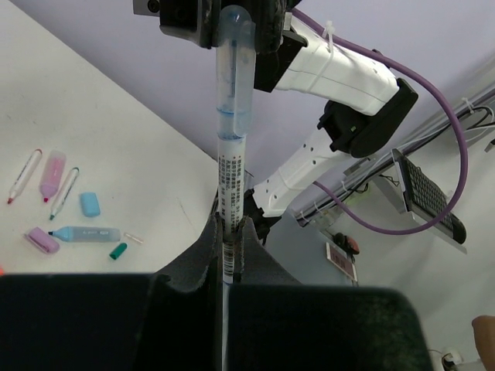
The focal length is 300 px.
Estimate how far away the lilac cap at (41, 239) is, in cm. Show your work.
Actual span: about 4.3 cm
Edges: (31, 231), (56, 252)
Span in the image = sqrt((56 - 31)^2 + (252 - 231)^2) = 33 px
Depth = focal length * actual span / span in the image = 300 * 4.3 / 33 = 39.1 cm
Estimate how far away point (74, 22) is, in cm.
71.3
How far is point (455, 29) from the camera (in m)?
0.667
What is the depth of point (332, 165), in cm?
49.2
